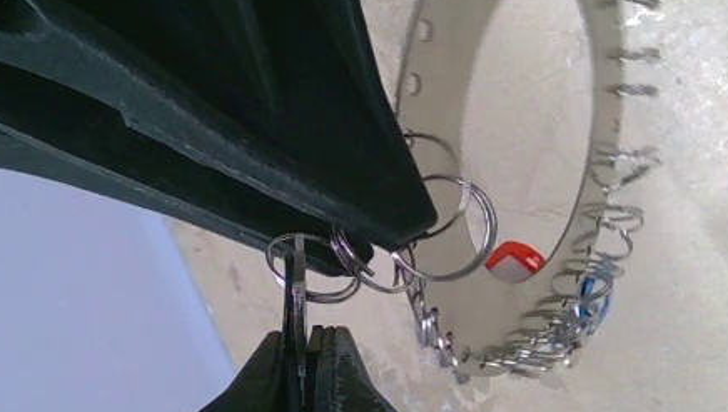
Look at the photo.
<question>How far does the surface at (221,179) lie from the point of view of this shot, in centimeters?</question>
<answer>Approximately 13.9 cm.</answer>
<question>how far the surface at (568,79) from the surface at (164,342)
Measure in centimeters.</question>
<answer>Approximately 47.6 cm.</answer>
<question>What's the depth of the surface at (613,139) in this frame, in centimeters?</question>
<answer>Approximately 33.5 cm.</answer>
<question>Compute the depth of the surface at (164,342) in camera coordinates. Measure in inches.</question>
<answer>Approximately 26.5 in.</answer>
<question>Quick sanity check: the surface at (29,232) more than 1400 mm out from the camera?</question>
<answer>Nope.</answer>
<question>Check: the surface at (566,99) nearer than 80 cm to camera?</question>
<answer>Yep.</answer>
